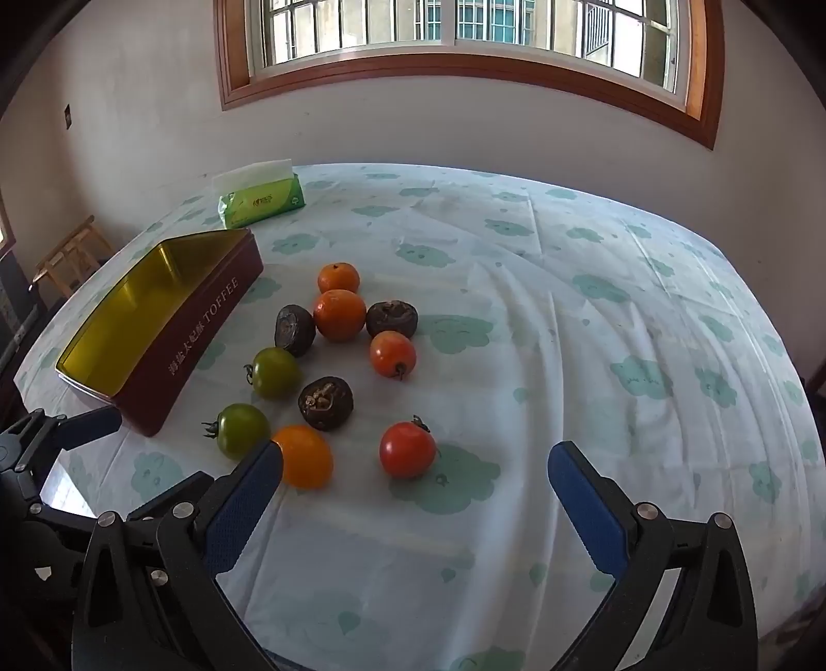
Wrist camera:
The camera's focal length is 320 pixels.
**After spinning the image half a turn, is the green tissue pack on the right-hand side?
(1) no
(2) yes**
2

**In the sentence 'the red tomato at (408, 446) is ___ than the green tissue pack', which word makes the sentence false, bigger or smaller?
(1) bigger
(2) smaller**
1

**Imagine showing someone this image flipped left-to-right; which object would they see farther right, the green tissue pack or the red tomato at (408, 446)?
(1) the red tomato
(2) the green tissue pack**
2

**If someone denied that the green tissue pack is nearer the camera than the green tomato at (273, 373), would they be wrong or right?
(1) wrong
(2) right**
2

**Mirror this picture across its vertical midline: is the green tomato at (273, 373) now right or left of centre?
(1) right
(2) left**
1

**In which direction, leftward or rightward from the camera, would a sideways sweep of the green tomato at (273, 373) bring it into contact with the red tomato at (408, 446)?
(1) leftward
(2) rightward**
2

